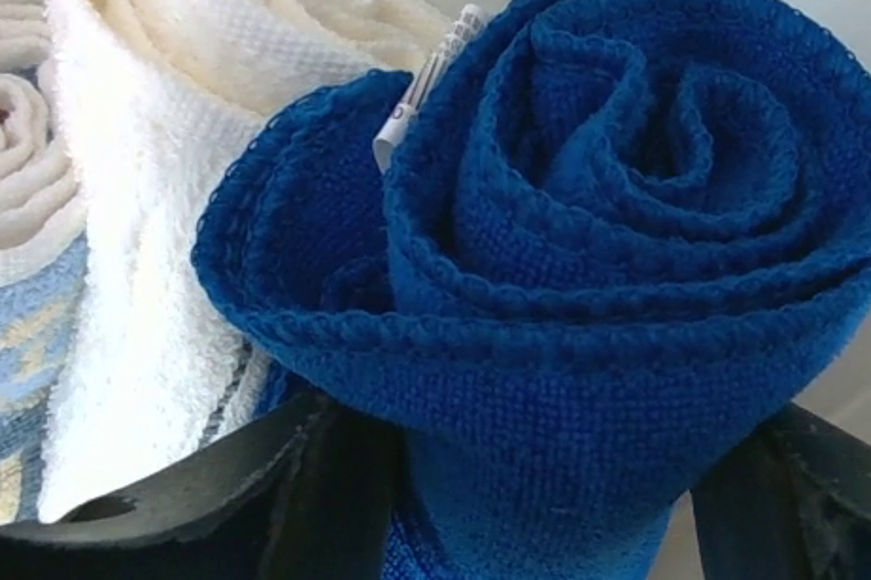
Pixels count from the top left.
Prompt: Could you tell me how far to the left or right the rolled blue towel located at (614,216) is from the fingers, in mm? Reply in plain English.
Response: 8 millimetres to the right to line up with the rolled blue towel located at (614,216).

